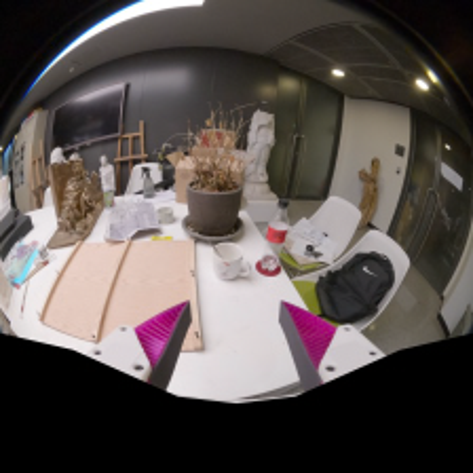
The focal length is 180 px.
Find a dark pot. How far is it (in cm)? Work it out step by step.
Pixel: (210, 214)
Edge pixels: (188, 210), (236, 212)
Apparent size = sqrt((236 - 188)^2 + (212 - 210)^2) = 48 px
True size ≈ 19.0 cm
Depth = focal length * true size / apparent size = 180 * 19.0 / 48 = 71.2 cm
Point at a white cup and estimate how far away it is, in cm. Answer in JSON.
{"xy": [229, 262], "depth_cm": 51.2}
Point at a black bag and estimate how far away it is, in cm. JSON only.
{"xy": [351, 292], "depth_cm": 75.8}
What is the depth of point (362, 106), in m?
2.29
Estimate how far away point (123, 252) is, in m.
0.58
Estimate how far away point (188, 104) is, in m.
2.03
